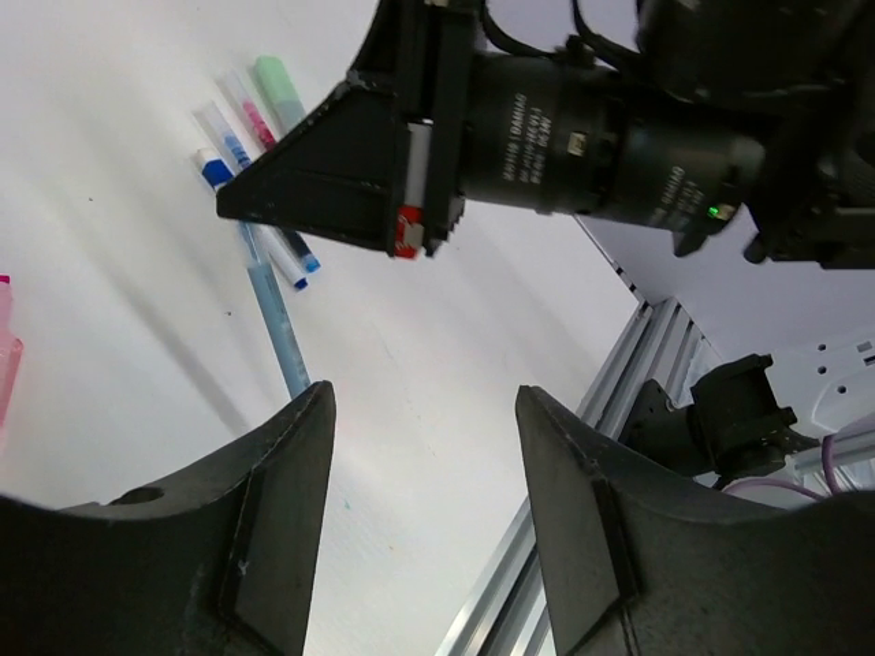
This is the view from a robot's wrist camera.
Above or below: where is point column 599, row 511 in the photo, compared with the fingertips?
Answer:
Below.
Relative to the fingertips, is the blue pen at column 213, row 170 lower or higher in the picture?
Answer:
Higher.
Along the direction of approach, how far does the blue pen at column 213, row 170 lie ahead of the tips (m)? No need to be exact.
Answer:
Around 0.23 m.
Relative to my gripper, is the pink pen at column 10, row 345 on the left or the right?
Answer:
Left.
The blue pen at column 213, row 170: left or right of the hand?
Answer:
Left.
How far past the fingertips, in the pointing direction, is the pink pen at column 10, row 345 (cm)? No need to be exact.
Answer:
Around 7 cm.
